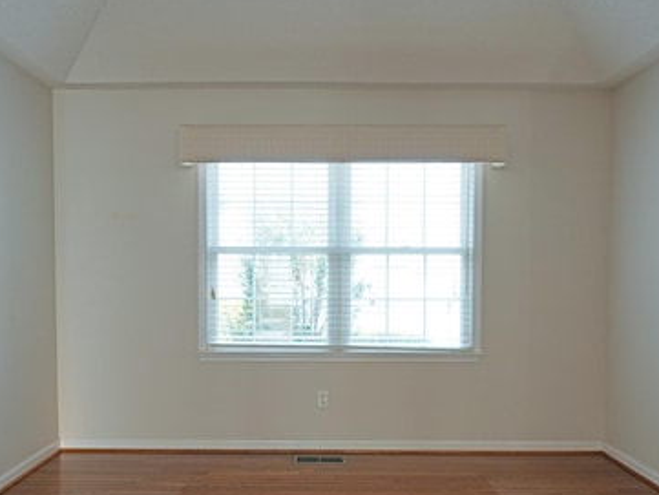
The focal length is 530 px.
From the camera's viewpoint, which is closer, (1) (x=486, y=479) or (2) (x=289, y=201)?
(1) (x=486, y=479)

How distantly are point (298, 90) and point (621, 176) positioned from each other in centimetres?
216

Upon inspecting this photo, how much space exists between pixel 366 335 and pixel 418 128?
141cm

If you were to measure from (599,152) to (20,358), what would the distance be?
3904 mm

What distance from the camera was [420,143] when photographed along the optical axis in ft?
11.6

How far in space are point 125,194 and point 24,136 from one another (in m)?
0.66

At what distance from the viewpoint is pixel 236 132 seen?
3.49m

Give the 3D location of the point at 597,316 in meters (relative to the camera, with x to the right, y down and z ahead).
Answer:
(1.80, 0.48, 3.57)

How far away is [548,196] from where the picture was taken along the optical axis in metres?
3.60

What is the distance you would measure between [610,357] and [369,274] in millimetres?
1691

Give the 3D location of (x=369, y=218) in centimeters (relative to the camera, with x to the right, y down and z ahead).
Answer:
(27, -18, 362)

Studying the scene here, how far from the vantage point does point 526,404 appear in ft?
11.6

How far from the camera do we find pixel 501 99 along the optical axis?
3.61 metres

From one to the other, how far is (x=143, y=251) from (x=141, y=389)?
0.94 metres

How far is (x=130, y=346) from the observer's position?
3.48 meters

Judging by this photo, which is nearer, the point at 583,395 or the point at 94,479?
the point at 94,479

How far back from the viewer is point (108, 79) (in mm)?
3403

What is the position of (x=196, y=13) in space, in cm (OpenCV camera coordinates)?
(-81, -139, 328)

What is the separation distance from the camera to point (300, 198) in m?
3.61

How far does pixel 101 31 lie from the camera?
10.9ft

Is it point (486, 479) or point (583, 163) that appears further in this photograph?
point (583, 163)
